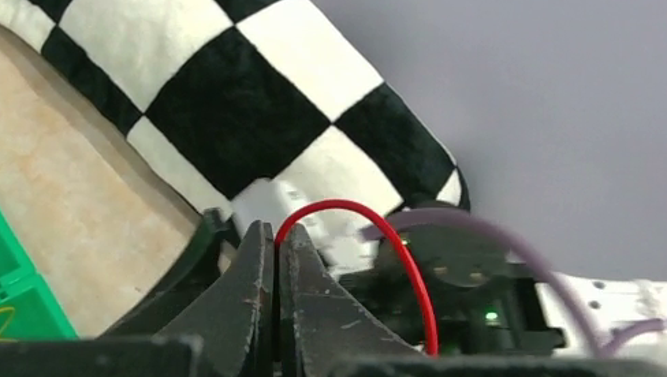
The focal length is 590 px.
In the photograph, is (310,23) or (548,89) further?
(548,89)

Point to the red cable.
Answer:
[417,283]

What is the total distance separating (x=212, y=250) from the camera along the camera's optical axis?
0.365 metres

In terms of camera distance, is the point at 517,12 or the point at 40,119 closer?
the point at 40,119

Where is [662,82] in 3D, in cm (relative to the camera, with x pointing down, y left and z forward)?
(-12.7, -38.7, 72.7)

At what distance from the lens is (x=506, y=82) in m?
0.805

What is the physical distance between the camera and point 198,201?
66.2 centimetres

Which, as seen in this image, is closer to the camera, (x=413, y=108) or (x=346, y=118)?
(x=346, y=118)

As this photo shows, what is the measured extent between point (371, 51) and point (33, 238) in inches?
20.76

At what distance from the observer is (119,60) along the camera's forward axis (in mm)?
619

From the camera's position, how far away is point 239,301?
0.298 feet

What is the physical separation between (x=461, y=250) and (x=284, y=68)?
0.361 metres

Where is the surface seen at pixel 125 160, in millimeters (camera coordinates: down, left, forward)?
(-33, 249, 685)

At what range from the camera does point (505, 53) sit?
0.788 metres

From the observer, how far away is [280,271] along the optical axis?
109 mm

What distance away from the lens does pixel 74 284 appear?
1.895 feet

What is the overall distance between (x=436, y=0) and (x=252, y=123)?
34.0 cm
